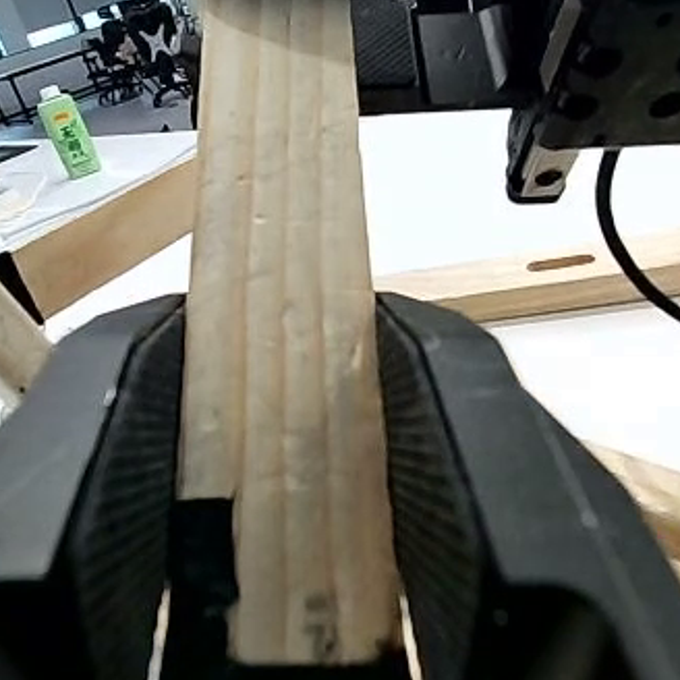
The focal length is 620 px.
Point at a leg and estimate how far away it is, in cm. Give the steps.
Pixel: (270, 245)
Edge pixels: (187, 320), (375, 305)
Size in the image = √((375 − 187)² + (320 − 305)²) = 189 px
Real size ≈ 2.6 cm
Distance from the camera = focal length × real size ÷ size in the image = 620 × 2.6 ÷ 189 = 8.5 cm
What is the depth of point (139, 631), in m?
0.07
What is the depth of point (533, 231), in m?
0.40
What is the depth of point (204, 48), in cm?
11.4
